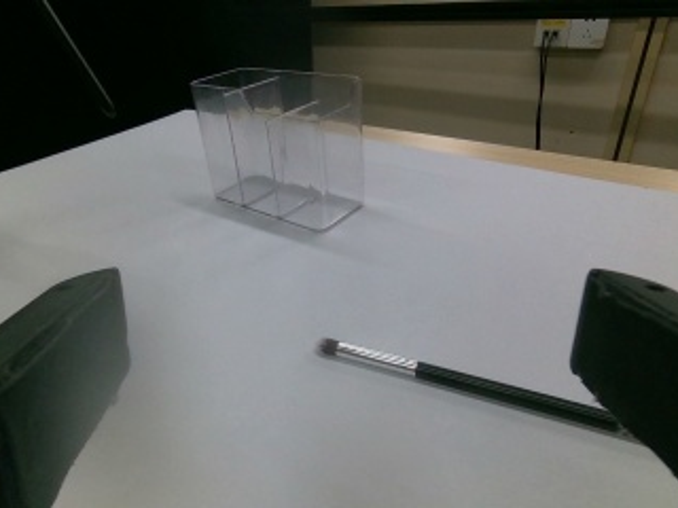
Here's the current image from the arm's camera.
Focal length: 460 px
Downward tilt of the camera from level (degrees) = 33
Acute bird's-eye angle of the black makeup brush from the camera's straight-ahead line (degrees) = 63
